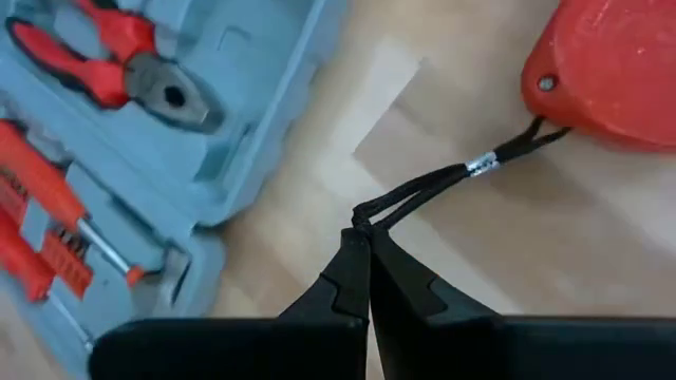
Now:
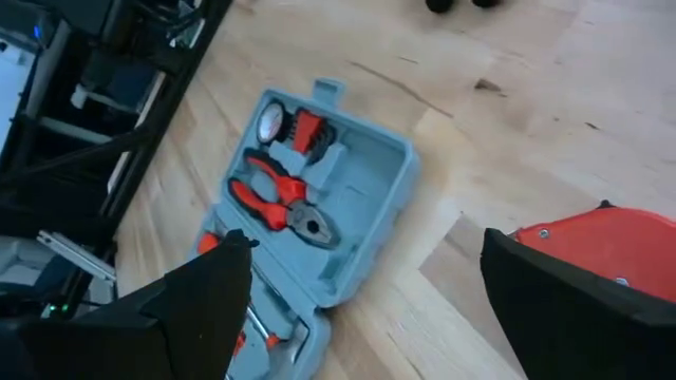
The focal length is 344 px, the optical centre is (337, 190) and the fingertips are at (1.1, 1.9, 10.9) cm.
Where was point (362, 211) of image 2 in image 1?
[259, 68]
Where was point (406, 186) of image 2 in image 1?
[331, 20]
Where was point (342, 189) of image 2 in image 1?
[220, 31]
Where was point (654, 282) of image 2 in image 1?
out of view
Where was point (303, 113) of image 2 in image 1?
out of view
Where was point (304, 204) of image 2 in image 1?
[155, 59]
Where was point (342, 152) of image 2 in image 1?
out of view
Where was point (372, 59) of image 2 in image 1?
out of view
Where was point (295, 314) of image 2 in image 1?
[164, 235]
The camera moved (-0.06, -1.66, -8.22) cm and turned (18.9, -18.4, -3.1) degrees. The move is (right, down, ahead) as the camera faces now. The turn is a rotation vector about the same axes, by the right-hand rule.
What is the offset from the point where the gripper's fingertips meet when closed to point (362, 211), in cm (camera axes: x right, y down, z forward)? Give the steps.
Same point in image 1: (259, 68)
Lens distortion: small
With the camera's turn undone = (259, 68) rotated by (-18.9, 18.4, 3.1) degrees = (376, 187)
Shift in y = 187 - 211 = -24 px
Pixels from centre = 187 - 190 = -3 px
Depth = (focal length * move down - pixels from centre * move ahead) / shift = (344 * (-1.66) - (-3) * (-8.22)) / (-24) = (-571.04 - 24.66) / (-24) = -595.7 / (-24) = 24.8 cm
Right of the camera = (x - centre x) * depth / focal length = (362 - 337) * 24.8 / 344 = 1.8 cm
Down from the camera = (y - centre y) * depth / focal length = (211 - 190) * 24.8 / 344 = 1.5 cm
Offset = (right, down, depth) - fingertips = (1.8, 1.5, 24.8) - (1.1, 1.9, 10.9) = (0.7, -0.4, 13.9) cm
Would the fingertips close on that exact spot? no
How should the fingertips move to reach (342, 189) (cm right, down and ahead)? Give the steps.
Same point in image 1: (220, 31)
Lens distortion: small
With the camera's turn undone = (220, 31) rotated by (-18.9, 18.4, 3.1) degrees = (345, 157)
Shift in y = 157 - 189 = -32 px
Pixels from centre = 157 - 190 = -33 px
Depth = (focal length * move down - pixels from centre * move ahead) / shift = (344 * (-1.66) - (-33) * (-8.22)) / (-32) = (-571.04 - 271.26) / (-32) = -842.3 / (-32) = 26.3 cm
Right of the camera = (x - centre x) * depth / focal length = (342 - 337) * 26.3 / 344 = 0.4 cm
Down from the camera = (y - centre y) * depth / focal length = (189 - 190) * 26.3 / 344 = -0.1 cm
Offset = (right, down, depth) - fingertips = (0.4, -0.1, 26.3) - (1.1, 1.9, 10.9) = (-0.7, -2.0, 15.4) cm
Would the fingertips close on that exact spot? no
